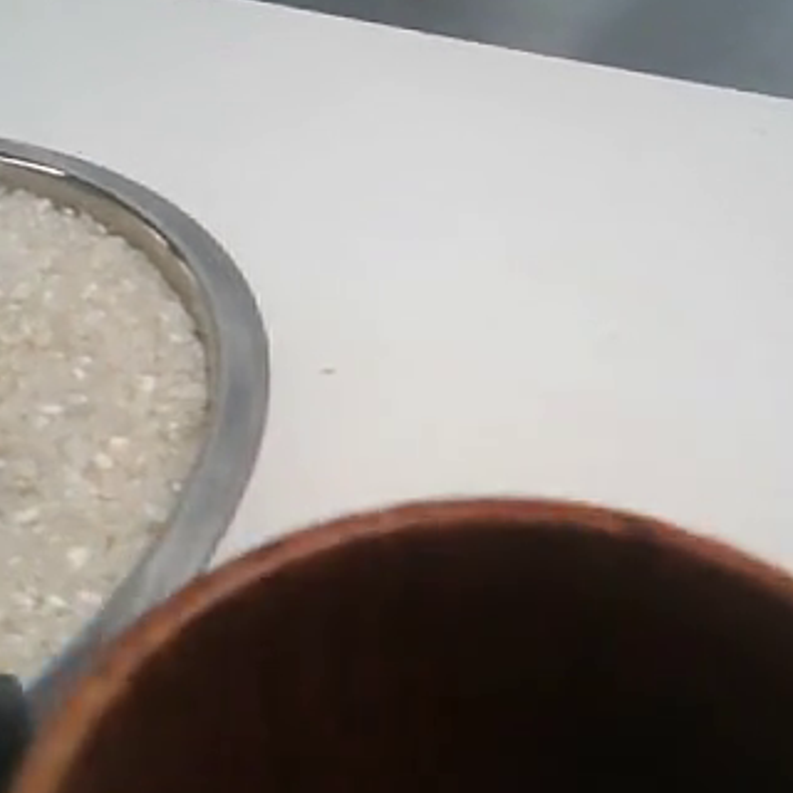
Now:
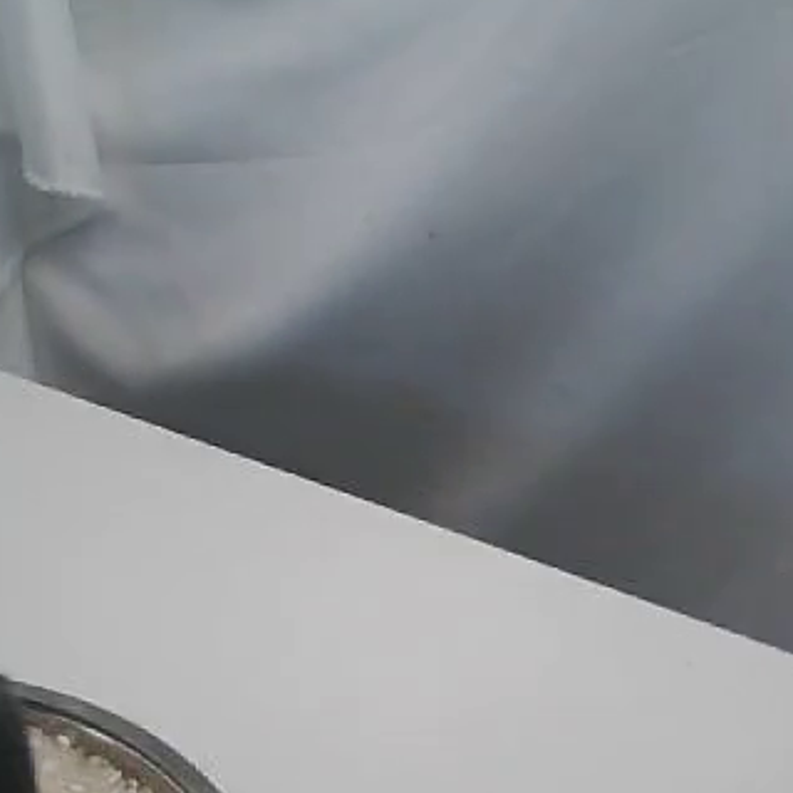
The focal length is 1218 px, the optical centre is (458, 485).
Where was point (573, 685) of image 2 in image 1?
[626, 161]
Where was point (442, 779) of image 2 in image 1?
[469, 249]
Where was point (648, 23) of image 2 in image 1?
out of view
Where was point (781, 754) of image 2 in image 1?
out of view
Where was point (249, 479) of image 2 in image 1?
[222, 8]
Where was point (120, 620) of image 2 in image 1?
[70, 130]
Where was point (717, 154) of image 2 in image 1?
out of view
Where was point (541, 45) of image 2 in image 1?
out of view
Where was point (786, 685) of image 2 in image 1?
out of view
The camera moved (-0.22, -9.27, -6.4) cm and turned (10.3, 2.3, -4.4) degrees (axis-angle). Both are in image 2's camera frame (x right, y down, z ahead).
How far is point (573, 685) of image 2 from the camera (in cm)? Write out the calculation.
Match in image 1: (626, 161)
Lens distortion: small
Without the rotation = (626, 161) rotated by (-10.3, -2.3, 4.4) degrees = (587, 399)
Disparity in y = 399 - 685 = -286 px
Pixels from centre = 399 - 485 = -86 px
Depth = (focal length × move down - pixels from centre × move ahead) / disparity = (1218 × (-9.27) - (-86) × (-6.4)) / (-286) = (-11290.86 - 550.4) / (-286) = -11841.26 / (-286) = 41.4 cm
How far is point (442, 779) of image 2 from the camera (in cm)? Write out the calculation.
Match in image 1: (469, 249)
Lens distortion: small
Without the rotation = (469, 249) rotated by (-10.3, -2.3, 4.4) degrees = (430, 470)
Disparity in y = 470 - 779 = -309 px
Pixels from centre = 470 - 485 = -15 px
Depth = (focal length × move down - pixels from centre × move ahead) / disparity = (1218 × (-9.27) - (-15) × (-6.4)) / (-309) = (-11290.86 - 96) / (-309) = -11386.86 / (-309) = 36.9 cm
